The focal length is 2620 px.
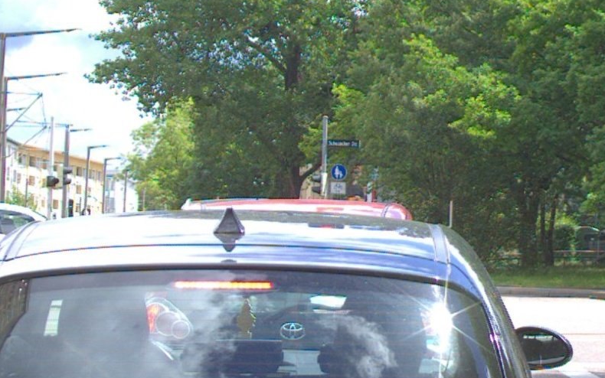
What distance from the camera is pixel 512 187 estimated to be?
70.3 m

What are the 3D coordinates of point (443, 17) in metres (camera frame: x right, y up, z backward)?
(3.95, 4.78, -73.86)

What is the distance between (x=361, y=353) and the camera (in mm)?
6804

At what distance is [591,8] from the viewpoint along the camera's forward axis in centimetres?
6481

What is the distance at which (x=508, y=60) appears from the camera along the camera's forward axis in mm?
76279

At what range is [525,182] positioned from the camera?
70.4m

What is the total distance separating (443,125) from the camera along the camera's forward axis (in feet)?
230

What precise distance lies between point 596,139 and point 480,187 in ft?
16.1

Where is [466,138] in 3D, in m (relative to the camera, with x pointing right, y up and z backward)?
(4.24, 1.30, -68.03)

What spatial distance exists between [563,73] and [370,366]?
57.5 metres

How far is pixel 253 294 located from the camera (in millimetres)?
5343

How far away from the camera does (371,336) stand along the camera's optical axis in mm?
6751

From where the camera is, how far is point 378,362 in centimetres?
669

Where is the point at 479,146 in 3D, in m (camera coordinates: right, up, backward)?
(4.63, 1.10, -68.63)
